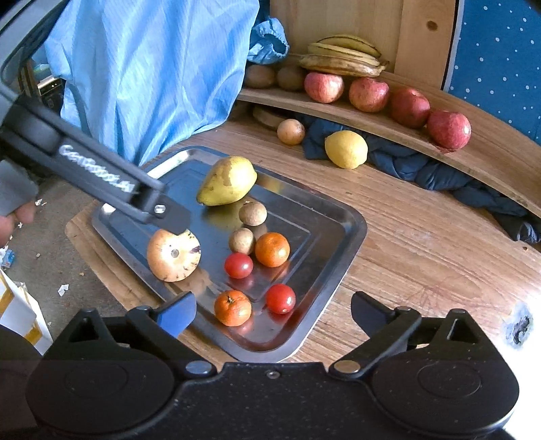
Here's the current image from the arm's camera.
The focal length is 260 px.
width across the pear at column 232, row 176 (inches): 2.6
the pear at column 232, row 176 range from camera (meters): 0.264
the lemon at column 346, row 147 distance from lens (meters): 0.318
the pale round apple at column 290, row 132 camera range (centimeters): 37.8
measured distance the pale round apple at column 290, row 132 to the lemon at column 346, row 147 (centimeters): 10.3
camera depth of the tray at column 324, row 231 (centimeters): 26.7
